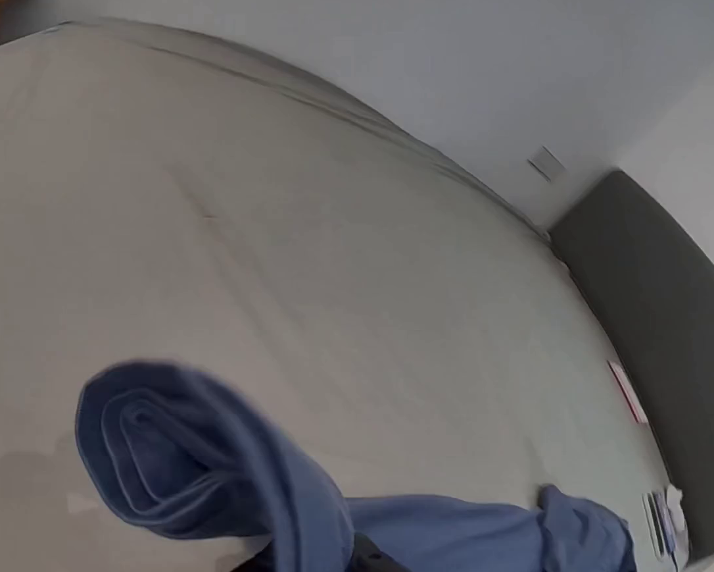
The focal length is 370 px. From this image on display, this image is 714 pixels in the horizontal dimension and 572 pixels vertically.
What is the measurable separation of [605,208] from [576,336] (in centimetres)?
86.3

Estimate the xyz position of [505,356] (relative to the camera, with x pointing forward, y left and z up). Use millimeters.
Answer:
(549, -232, -100)

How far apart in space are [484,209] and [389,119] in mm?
477

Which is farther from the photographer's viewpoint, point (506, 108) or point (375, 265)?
point (506, 108)

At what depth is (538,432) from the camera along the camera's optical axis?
1.536 ft

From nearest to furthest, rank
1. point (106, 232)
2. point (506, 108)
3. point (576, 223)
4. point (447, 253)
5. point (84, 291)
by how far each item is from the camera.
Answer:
point (84, 291) < point (106, 232) < point (447, 253) < point (506, 108) < point (576, 223)

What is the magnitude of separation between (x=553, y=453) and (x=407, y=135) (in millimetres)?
1164

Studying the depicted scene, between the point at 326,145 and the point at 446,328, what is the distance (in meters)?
0.461

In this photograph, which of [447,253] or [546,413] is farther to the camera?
[447,253]

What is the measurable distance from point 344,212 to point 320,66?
87.8 centimetres

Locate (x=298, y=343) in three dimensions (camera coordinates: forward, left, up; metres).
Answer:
(0.325, 0.051, -0.050)

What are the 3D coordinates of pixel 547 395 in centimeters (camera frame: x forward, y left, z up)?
(55.8, -32.2, -16.6)

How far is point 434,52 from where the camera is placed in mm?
1157

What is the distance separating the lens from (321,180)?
598mm

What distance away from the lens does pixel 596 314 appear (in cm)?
130.4

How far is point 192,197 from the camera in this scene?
38.9 centimetres

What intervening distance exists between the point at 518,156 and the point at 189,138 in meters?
1.371

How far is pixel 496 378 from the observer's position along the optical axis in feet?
1.608

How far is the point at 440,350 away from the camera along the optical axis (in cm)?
44.9

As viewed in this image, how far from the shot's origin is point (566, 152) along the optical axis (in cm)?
144.7

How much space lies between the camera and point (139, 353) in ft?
0.764

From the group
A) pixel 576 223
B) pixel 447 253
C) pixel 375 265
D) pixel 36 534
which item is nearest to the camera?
pixel 36 534
